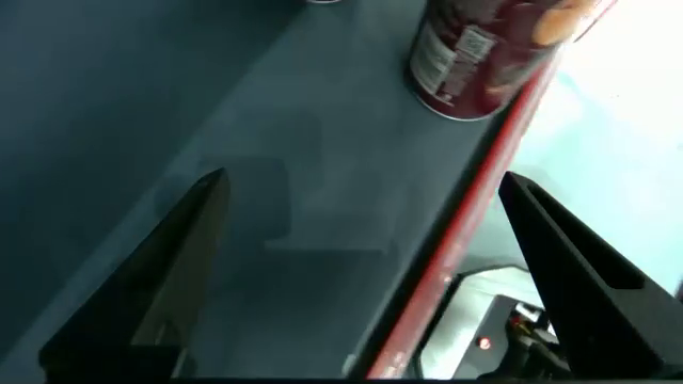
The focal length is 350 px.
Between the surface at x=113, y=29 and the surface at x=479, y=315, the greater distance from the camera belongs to the surface at x=113, y=29.
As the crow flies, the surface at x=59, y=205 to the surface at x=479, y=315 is 23 cm.
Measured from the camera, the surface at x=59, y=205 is 18 cm away.
